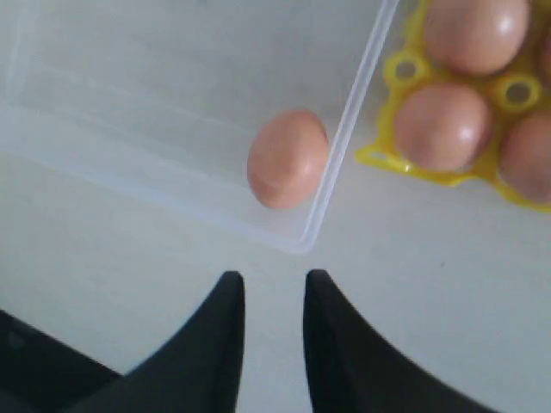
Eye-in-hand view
Query: Compute the depth of the yellow tray at (379, 157) in camera coordinates.
Result: 21.8 cm
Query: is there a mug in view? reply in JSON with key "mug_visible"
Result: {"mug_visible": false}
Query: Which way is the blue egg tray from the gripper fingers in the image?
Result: The egg tray is yellow, not blue, and it's up and to the right of the fingers.
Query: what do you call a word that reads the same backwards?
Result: A palindrome
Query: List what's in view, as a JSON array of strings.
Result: ["eggs", "yellow egg tray", "clear plastic container", "white surface", "black gripper fingers"]
Query: Looking at this photo, what's the depth of the spot at (369, 270)?
Result: 25.9 cm
